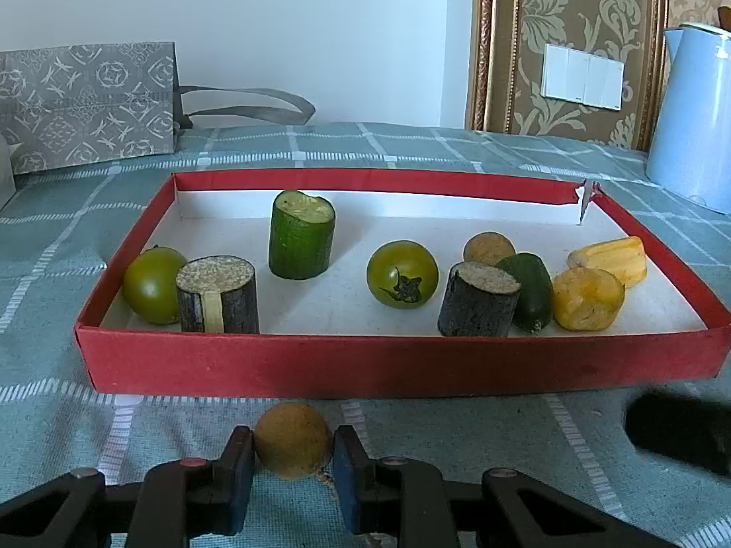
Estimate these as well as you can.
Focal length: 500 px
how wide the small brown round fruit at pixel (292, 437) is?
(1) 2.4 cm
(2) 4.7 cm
1
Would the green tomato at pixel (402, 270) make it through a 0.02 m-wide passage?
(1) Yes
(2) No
2
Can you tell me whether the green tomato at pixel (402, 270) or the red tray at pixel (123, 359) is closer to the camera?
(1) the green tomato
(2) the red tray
2
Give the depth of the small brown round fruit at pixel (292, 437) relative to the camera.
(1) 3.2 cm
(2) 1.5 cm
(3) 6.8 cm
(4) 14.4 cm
4
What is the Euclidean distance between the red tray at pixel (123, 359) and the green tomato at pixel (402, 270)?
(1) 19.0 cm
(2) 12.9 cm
2
